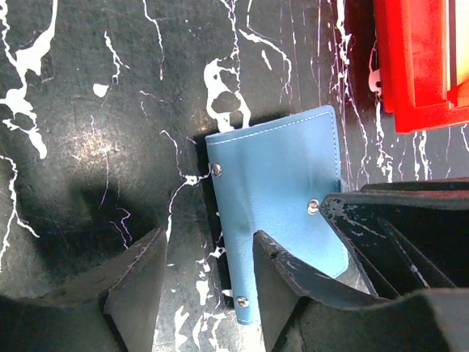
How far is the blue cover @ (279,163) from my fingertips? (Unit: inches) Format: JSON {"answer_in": 2.1}
